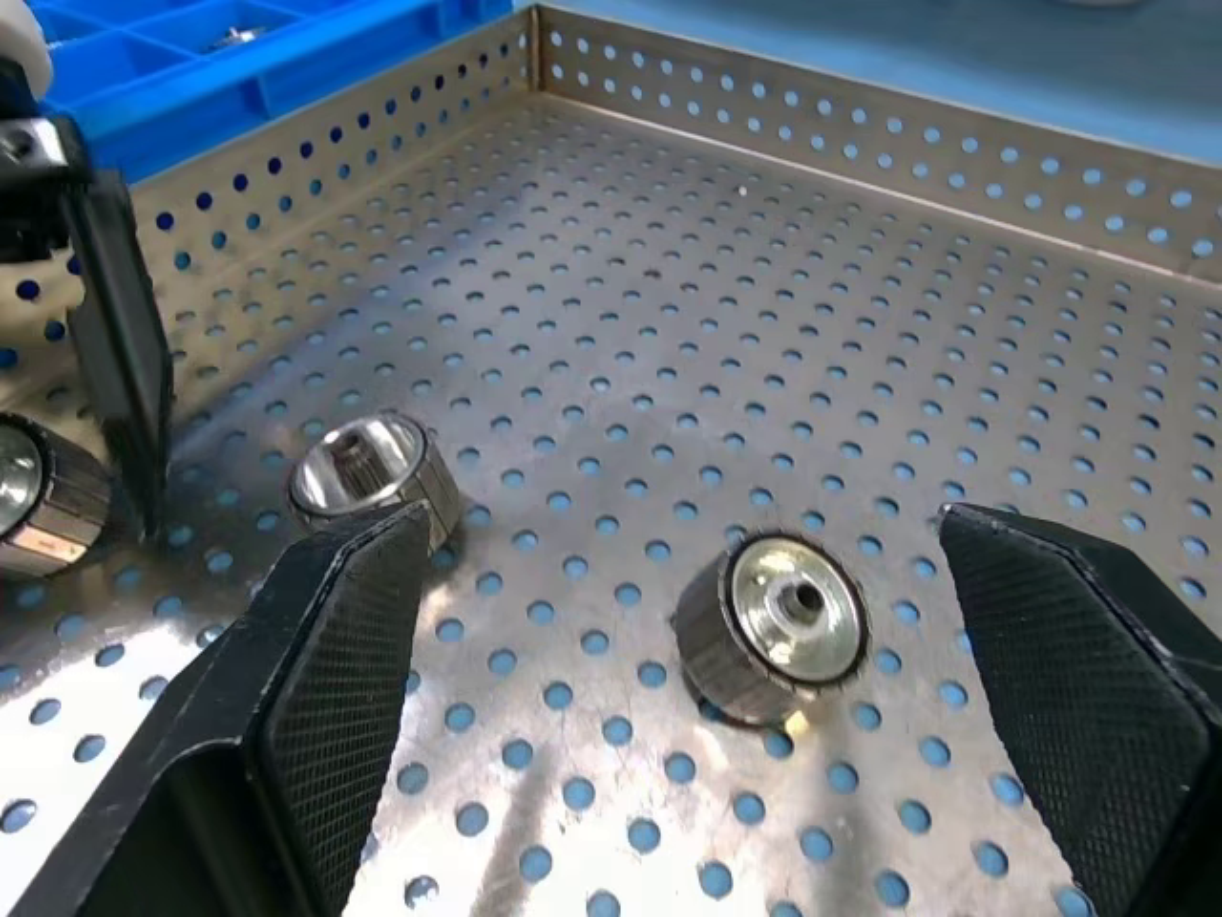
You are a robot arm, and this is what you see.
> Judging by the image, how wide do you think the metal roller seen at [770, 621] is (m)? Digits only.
0.040
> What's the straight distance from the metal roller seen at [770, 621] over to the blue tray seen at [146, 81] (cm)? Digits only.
24.2
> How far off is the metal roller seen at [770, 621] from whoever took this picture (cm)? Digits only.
15.2
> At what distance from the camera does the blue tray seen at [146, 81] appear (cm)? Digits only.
22.9
